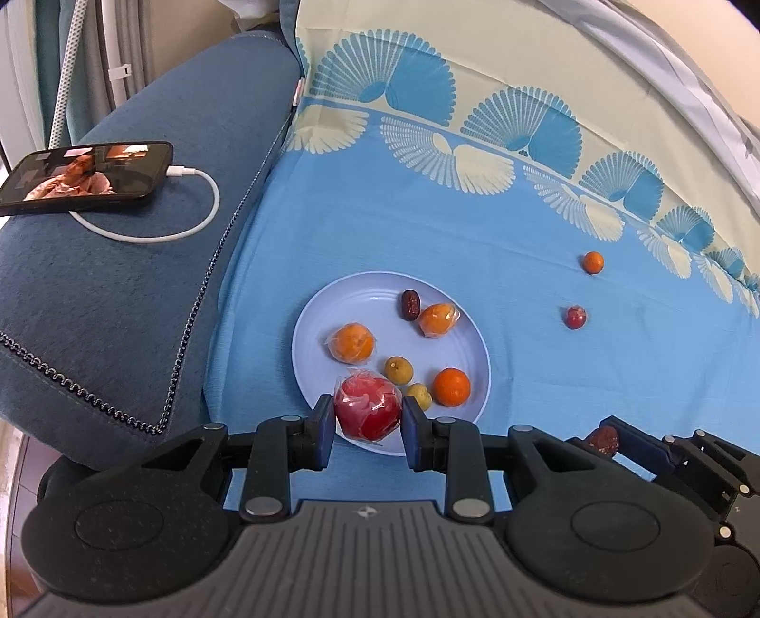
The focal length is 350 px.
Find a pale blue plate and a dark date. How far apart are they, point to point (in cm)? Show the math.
Pale blue plate: at (332, 304), depth ≈ 35.5 cm
Dark date: at (409, 304), depth ≈ 37.0 cm
Gap across the image ≈ 8.0 cm
Depth gap = 37.0 - 35.5 = 1.5 cm
Distance = sqrt(gap across the image^2 + depth gap^2) = sqrt(8.0^2 + 1.5^2) = 8.1 cm
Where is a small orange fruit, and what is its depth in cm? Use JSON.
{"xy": [593, 263], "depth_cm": 48.4}
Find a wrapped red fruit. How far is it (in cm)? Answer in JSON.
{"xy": [366, 411], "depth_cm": 13.6}
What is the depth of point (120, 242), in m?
0.193
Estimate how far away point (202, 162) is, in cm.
27.4
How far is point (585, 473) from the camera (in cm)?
6.4
